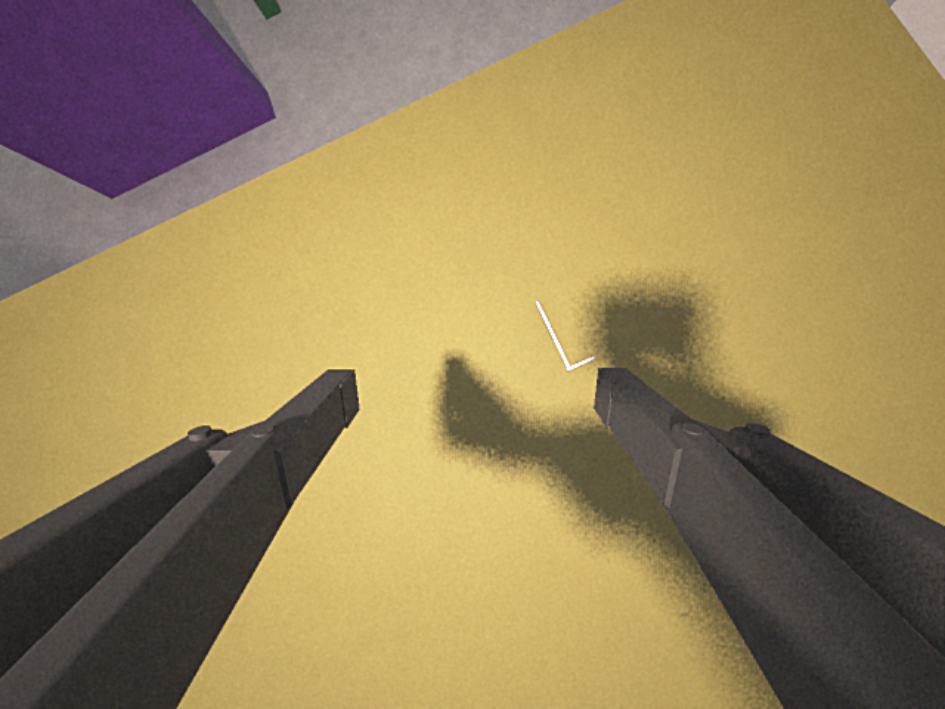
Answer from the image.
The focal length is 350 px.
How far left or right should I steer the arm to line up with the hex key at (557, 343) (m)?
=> 0.055 m to the right.
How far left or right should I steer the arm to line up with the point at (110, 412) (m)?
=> 0.296 m to the left.
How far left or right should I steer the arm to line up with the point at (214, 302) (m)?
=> 0.211 m to the left.
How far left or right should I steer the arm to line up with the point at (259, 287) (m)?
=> 0.172 m to the left.
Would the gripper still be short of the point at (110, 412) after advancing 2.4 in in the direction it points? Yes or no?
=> Yes.
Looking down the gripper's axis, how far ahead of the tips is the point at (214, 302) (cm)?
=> 16.1 cm.
